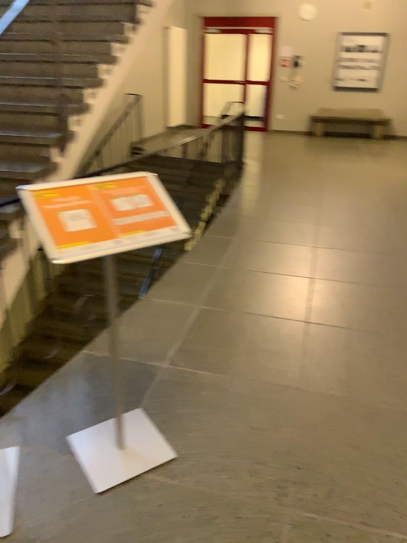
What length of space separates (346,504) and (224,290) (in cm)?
172

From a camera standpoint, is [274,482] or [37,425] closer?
[274,482]

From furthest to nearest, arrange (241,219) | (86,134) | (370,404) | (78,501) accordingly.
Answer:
(241,219)
(86,134)
(370,404)
(78,501)

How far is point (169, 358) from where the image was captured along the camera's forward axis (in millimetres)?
2444

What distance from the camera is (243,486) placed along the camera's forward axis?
1710 millimetres

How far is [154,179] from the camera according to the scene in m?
1.60

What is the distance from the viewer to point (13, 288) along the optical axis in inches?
101

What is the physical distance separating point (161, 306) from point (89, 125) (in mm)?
1624

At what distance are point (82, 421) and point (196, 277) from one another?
1565 mm

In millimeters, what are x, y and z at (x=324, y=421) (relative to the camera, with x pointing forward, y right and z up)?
(2031, 528, -655)

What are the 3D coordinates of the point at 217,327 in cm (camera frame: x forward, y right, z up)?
(274, 8, -33)

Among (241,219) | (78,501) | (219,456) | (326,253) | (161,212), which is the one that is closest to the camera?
(161,212)

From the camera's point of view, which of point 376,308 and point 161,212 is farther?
point 376,308

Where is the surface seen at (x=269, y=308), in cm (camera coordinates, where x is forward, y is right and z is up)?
(297, 43, -24)

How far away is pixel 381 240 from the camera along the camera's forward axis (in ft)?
13.8

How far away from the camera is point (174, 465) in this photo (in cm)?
179

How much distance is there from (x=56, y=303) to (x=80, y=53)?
2327 millimetres

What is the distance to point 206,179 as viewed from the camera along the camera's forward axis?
464 centimetres

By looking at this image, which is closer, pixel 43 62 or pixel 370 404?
pixel 370 404

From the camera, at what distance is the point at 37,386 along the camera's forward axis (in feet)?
7.15

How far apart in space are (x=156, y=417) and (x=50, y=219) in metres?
1.06

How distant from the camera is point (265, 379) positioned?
2.30 m

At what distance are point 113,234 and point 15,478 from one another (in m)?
1.02
